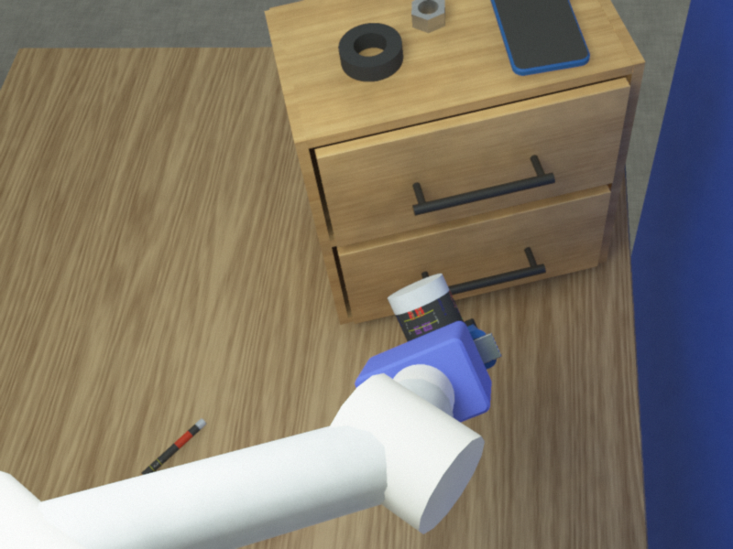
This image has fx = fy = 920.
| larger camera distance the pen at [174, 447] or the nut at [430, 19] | the pen |
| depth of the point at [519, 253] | 1.043 m |
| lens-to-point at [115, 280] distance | 1.180 m |
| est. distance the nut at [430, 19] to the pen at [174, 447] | 0.539 m |
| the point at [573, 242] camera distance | 1.048 m |
